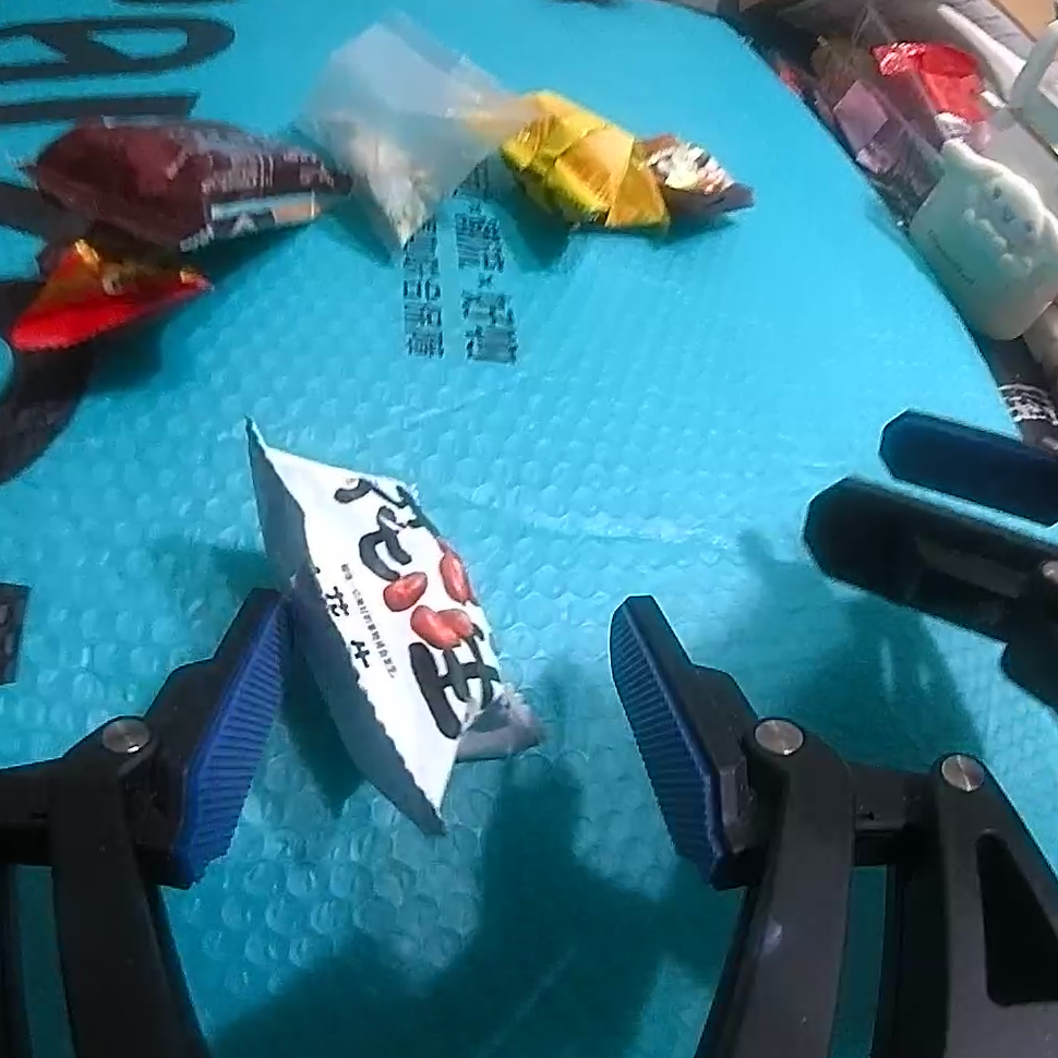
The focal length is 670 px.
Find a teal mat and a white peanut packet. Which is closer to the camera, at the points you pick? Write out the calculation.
Teal mat: at (668, 394), depth ≈ 20.1 cm
White peanut packet: at (384, 623), depth ≈ 10.7 cm
Depths: 10.7 < 20.1
Closer to the camera: white peanut packet
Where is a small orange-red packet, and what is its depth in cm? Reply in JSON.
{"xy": [100, 296], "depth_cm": 14.4}
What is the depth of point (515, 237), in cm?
23.1
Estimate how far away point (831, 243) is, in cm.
27.4
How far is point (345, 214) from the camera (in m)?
0.221
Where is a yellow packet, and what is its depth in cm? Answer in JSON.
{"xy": [591, 165], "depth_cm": 21.3}
